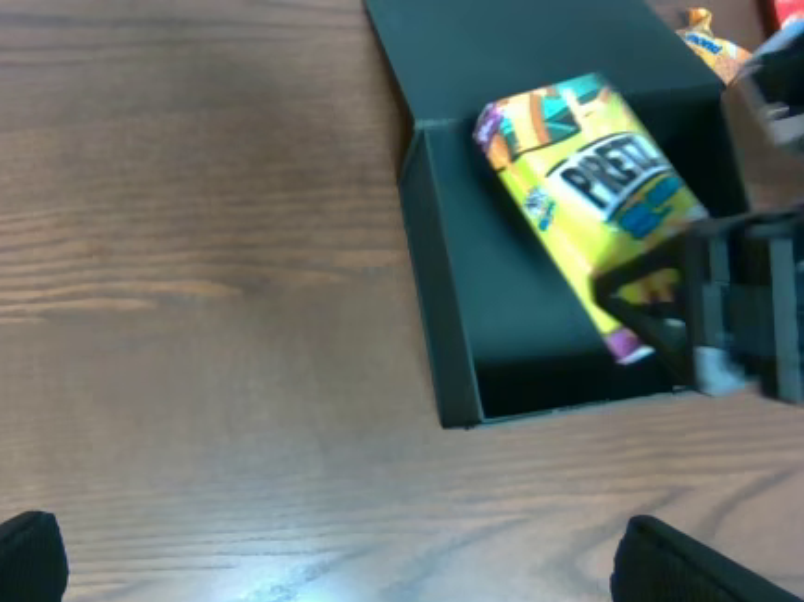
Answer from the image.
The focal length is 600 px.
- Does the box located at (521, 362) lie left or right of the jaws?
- Right
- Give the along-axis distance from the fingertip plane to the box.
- About 299 millimeters
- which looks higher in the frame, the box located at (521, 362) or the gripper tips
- The box located at (521, 362)
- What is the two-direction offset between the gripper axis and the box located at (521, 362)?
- 131 millimeters to the right / 131 millimeters down
